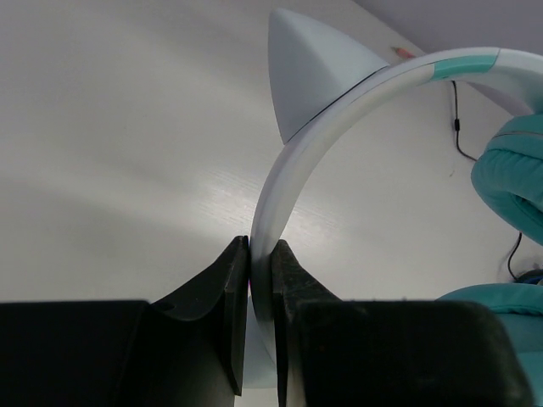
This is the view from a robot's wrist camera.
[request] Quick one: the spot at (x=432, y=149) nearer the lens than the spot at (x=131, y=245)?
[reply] no
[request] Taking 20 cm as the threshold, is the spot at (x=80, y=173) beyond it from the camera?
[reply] yes
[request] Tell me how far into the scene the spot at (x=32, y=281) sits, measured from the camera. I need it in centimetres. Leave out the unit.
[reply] 30.9
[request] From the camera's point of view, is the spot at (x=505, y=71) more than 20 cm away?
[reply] no
